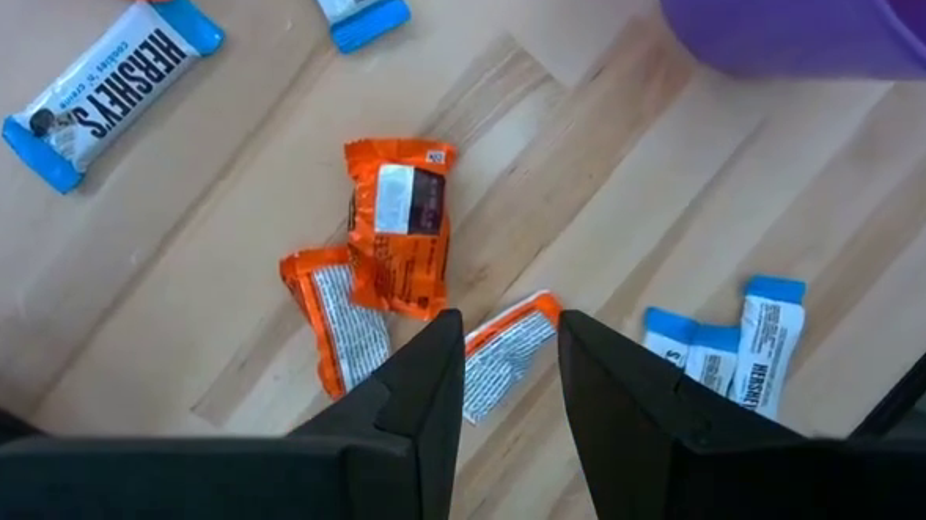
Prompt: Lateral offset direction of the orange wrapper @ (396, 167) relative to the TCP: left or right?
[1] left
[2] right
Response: [1] left

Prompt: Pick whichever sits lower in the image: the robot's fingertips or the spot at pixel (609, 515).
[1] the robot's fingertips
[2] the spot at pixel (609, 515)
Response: [2] the spot at pixel (609, 515)

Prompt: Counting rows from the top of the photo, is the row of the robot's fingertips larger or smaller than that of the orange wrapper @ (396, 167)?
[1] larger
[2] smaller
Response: [1] larger

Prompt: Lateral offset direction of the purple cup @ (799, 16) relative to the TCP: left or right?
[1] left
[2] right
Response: [2] right

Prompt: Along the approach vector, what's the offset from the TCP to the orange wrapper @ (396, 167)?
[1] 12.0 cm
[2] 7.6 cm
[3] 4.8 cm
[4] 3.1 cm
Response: [1] 12.0 cm

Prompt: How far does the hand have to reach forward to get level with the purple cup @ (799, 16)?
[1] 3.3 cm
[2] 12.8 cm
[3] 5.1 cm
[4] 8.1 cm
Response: [4] 8.1 cm

